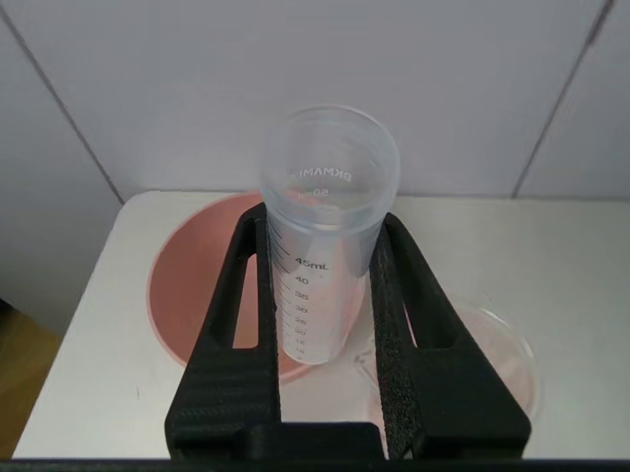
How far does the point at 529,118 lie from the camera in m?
0.336

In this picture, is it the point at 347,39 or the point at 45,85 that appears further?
the point at 45,85

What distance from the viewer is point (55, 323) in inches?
32.85

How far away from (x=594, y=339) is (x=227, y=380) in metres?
0.341

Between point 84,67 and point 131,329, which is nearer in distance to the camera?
point 84,67

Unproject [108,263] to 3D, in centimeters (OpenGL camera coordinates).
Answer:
(-19.8, -2.6, -39.2)

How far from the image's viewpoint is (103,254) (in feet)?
1.305

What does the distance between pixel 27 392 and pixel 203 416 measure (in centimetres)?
130.0

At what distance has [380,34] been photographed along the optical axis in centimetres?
28.2

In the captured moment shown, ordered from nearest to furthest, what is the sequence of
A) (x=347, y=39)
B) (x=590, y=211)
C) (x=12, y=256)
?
(x=347, y=39) → (x=590, y=211) → (x=12, y=256)

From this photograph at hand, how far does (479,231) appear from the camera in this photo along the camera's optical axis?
1.268 ft

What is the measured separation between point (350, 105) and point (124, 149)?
213 millimetres

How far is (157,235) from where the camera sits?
1.335 feet

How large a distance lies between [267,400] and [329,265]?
48mm

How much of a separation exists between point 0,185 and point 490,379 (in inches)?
20.69

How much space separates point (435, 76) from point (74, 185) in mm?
368

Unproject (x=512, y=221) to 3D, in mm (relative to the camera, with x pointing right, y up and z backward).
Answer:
(175, 13, -391)

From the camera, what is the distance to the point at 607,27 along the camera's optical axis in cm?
27.4

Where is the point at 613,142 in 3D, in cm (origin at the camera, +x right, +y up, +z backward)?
(23.6, 7.4, -35.2)

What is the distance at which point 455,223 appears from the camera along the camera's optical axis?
15.45 inches

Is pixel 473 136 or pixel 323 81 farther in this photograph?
pixel 473 136

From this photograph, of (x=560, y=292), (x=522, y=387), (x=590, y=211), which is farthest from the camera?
(x=590, y=211)

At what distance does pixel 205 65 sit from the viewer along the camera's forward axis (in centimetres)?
30.6
